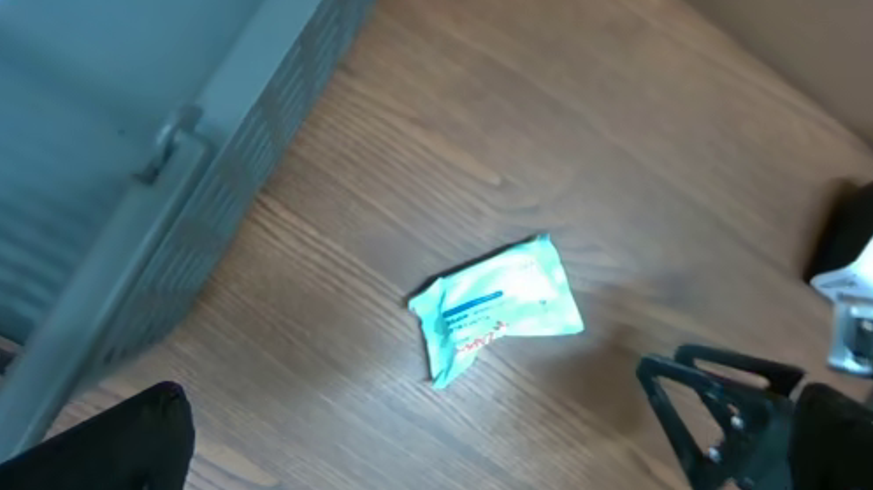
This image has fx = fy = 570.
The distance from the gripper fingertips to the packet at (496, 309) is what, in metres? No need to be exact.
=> The fingertips are 0.34 metres from the packet at (496, 309).
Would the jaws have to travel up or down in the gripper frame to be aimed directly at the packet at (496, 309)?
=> In the gripper's frame, pointing straight at the packet at (496, 309) requires the gripper to move down.
